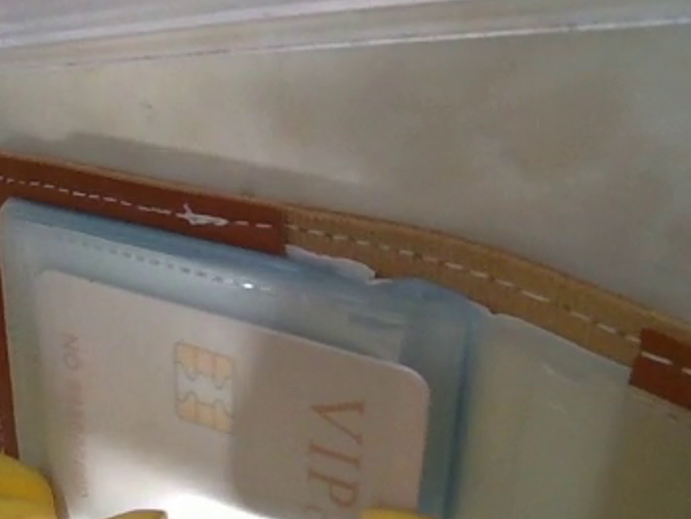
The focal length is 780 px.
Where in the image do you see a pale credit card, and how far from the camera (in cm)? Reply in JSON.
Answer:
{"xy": [224, 403], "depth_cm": 9.6}

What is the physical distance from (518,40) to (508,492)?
48mm

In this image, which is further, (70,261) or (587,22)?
(70,261)

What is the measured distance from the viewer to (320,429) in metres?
0.091

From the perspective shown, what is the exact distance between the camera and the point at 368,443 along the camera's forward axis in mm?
90

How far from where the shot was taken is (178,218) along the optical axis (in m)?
0.099

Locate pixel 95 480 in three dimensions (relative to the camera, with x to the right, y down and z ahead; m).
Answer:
(-0.037, 0.033, 0.112)

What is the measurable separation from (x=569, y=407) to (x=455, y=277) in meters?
0.018

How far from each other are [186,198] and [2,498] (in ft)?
0.165

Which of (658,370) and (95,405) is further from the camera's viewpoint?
(95,405)

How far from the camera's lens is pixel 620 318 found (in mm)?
78

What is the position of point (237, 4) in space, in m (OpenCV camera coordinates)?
(-0.013, -0.030, 0.090)

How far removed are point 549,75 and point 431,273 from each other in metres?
0.024

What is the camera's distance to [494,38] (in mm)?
81

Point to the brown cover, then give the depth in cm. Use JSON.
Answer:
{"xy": [105, 190], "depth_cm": 10.3}

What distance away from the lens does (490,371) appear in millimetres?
85

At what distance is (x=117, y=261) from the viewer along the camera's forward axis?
100 millimetres

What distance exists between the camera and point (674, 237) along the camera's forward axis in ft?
0.263
